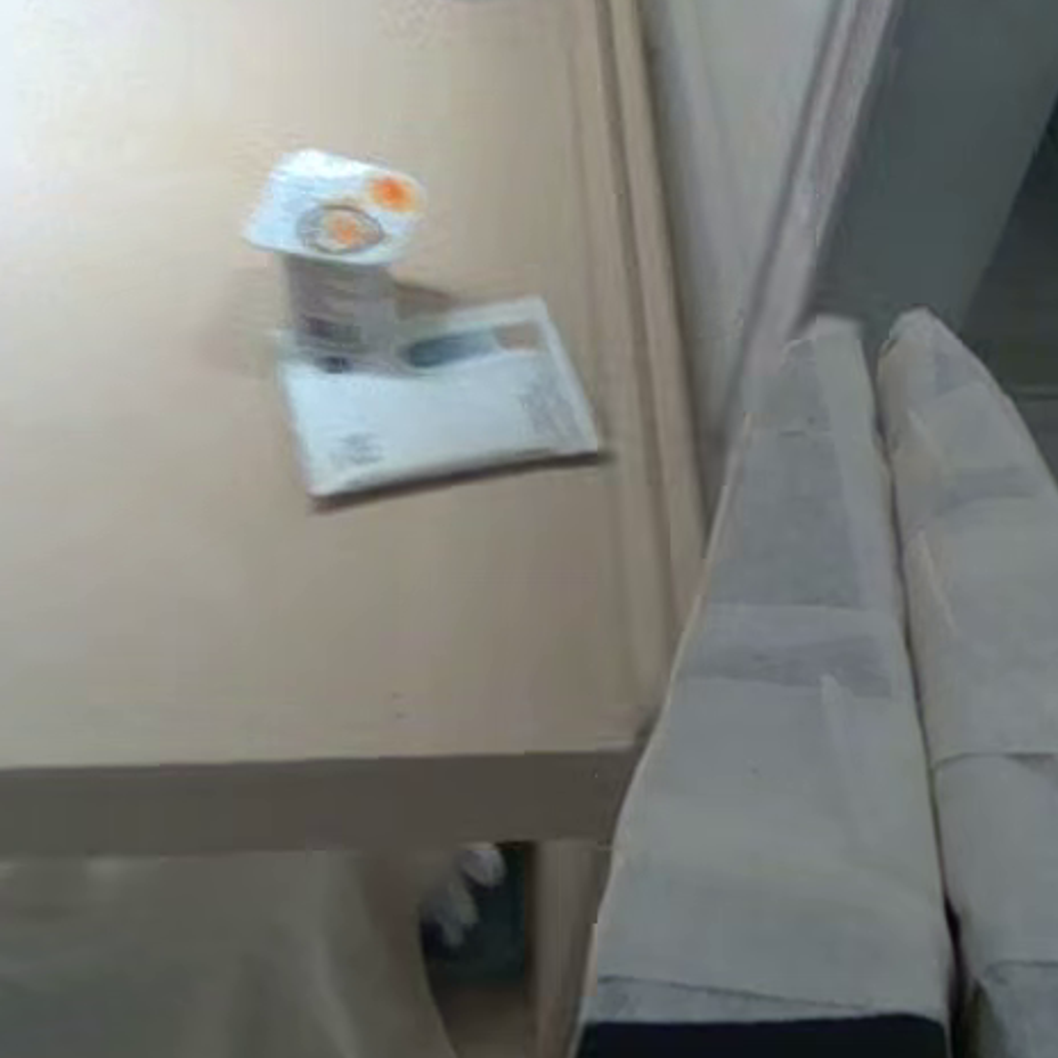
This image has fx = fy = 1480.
Do you know how wide the plainer small white cup near <343, 206> is, in inches? Leave out the unit.
2.3

What's the z-distance of the white packet near <464, 400> from the camera, in inches? Leave out the unit.
24.5

I'm curious how long the white packet near <464, 400> is. (Unit: inches) Leave out the unit.
4.7

Kindly provide the distance between the plainer small white cup near <343, 206> and the white packet near <464, 400>. (Unit: inches) Leave out the unit.
3.7

